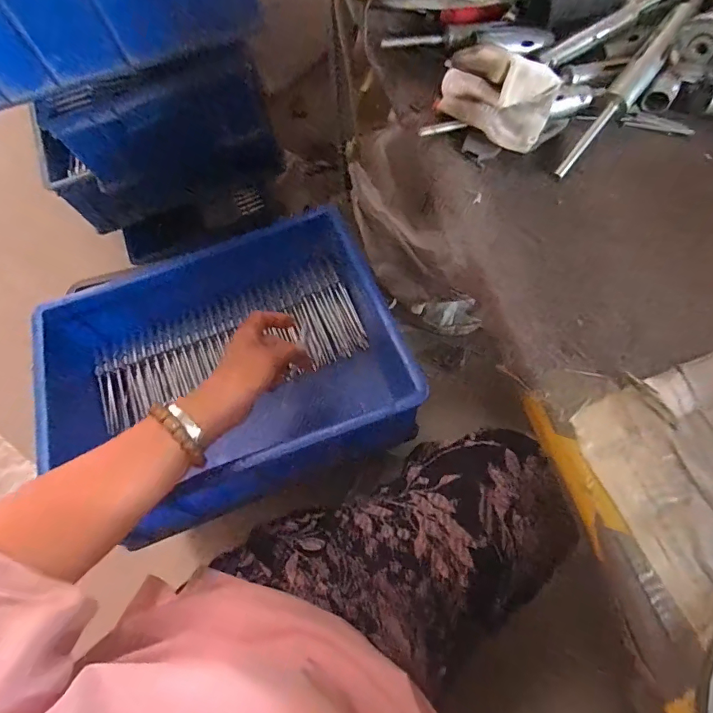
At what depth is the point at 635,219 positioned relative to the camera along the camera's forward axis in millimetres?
345

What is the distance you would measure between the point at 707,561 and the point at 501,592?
19.4 cm

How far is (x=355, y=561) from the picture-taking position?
1.372 feet

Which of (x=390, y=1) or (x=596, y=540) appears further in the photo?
(x=390, y=1)

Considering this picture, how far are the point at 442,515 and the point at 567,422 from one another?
18.5 cm

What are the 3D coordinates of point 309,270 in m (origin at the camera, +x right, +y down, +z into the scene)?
(-0.067, -0.122, 0.631)

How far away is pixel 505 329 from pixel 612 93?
8.64 inches

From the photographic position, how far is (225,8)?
0.600 meters

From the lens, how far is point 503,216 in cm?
34.0

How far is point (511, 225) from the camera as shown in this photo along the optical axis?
13.31 inches

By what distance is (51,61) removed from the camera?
22.27 inches

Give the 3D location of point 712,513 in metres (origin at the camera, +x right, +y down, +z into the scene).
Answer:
(0.215, 0.095, 0.270)

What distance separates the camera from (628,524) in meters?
0.267

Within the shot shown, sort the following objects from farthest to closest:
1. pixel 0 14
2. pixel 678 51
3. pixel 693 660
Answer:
pixel 0 14 > pixel 678 51 > pixel 693 660

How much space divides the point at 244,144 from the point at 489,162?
54.7cm

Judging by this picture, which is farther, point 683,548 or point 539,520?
point 539,520

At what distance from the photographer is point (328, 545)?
43.8 cm

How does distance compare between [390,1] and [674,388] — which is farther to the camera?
[390,1]

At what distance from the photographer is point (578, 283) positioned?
32.6 cm

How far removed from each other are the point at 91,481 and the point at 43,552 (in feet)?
0.191

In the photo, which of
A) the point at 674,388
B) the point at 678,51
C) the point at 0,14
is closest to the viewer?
the point at 674,388

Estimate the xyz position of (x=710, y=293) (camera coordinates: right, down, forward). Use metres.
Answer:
(0.258, -0.046, 0.326)

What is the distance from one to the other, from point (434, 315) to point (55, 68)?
701 millimetres
